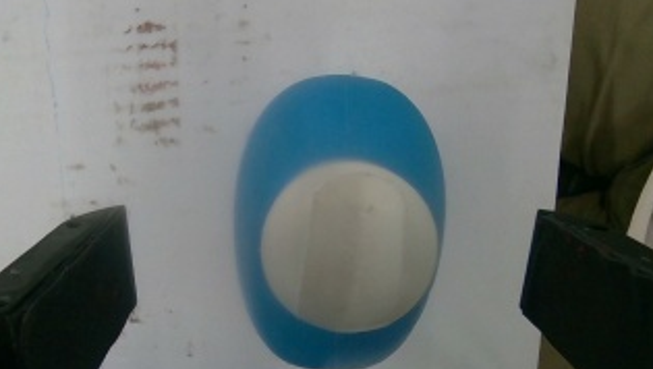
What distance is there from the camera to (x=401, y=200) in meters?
0.07

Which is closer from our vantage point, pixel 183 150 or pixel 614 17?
pixel 183 150

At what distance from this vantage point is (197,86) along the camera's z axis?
25.6 centimetres

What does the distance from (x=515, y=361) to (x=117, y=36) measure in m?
0.31

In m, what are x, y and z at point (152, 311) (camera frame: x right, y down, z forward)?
(-0.109, 0.080, 0.271)

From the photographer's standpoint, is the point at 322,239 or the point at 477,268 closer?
the point at 322,239

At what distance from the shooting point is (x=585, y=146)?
40.9 centimetres

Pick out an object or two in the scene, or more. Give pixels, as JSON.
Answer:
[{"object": "bottle", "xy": [341, 123]}]

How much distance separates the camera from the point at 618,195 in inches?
15.58

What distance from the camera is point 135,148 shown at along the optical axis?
0.846ft

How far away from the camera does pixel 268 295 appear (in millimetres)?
86

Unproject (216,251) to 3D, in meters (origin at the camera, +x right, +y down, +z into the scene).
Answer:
(-0.067, 0.041, 0.268)

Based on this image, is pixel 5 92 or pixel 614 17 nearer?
pixel 5 92

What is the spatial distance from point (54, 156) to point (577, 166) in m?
0.43

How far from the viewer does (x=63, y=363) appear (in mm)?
66

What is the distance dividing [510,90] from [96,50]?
0.781ft

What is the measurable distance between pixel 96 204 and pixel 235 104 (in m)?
0.10

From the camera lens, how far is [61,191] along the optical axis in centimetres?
25.9
